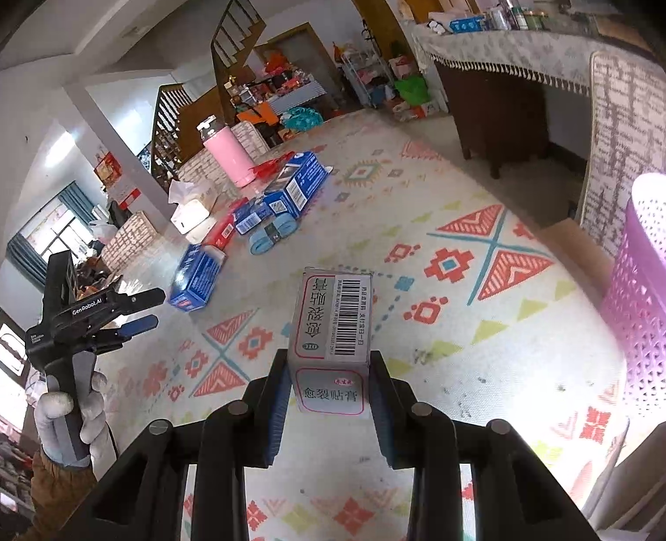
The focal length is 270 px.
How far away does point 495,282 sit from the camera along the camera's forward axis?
0.156 m

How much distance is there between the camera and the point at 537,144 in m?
1.213

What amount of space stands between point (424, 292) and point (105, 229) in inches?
147.56

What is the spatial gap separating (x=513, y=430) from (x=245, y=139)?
1143mm

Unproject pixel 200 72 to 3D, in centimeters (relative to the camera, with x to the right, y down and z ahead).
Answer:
(-242.2, -377.7, 354.8)

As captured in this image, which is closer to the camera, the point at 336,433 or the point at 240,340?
the point at 336,433

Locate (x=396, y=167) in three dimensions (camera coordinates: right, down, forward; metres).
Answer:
(0.081, -0.131, 0.318)

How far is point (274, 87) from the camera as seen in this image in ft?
8.725

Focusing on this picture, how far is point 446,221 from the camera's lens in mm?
214

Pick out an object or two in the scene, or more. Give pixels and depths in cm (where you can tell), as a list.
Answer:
- blue box (198, 276): 30.5 cm
- purple perforated basket (646, 300)

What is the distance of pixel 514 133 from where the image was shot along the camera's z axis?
117.3 centimetres

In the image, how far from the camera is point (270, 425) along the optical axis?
67mm

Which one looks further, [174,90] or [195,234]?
[174,90]

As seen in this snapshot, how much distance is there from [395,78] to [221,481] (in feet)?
13.844

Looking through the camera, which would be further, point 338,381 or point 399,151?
point 399,151

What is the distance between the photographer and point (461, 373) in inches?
5.07

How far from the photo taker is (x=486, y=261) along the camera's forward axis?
169 mm

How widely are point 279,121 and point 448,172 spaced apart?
2785 millimetres
